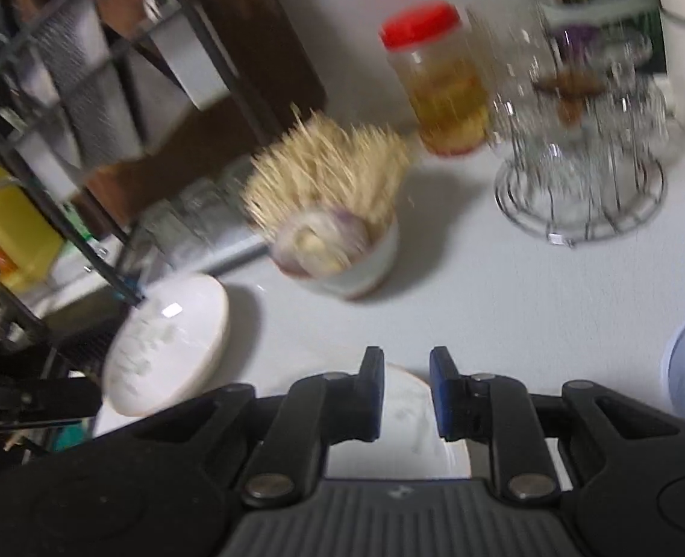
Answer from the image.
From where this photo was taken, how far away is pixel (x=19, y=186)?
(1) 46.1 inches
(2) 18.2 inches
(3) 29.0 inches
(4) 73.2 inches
(3) 29.0 inches

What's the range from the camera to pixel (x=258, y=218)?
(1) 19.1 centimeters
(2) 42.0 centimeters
(2) 42.0 centimeters

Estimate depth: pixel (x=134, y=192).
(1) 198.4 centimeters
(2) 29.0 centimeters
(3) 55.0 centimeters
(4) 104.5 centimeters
(3) 55.0 centimeters

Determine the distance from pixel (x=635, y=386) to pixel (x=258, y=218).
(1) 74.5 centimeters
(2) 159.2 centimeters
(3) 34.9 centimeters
(3) 34.9 centimeters

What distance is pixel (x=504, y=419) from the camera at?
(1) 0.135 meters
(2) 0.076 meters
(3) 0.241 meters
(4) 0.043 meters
(2) 0.076 meters

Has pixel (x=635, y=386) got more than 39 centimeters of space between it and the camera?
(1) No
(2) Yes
(1) No

